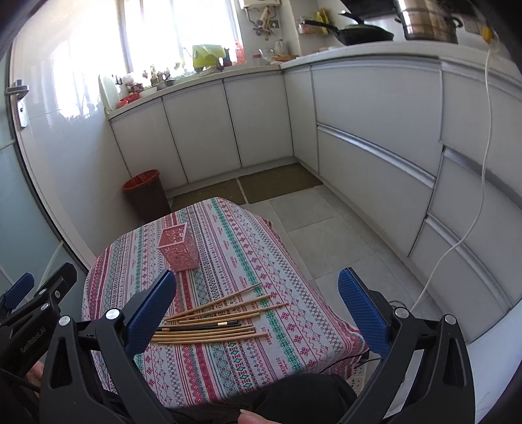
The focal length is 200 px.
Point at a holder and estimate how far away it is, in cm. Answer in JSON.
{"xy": [178, 248], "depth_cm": 45.1}
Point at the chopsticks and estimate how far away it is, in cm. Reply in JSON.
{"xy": [212, 321], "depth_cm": 36.9}
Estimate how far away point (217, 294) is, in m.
0.427
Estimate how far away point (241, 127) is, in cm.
125.6
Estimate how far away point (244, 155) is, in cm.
138.4
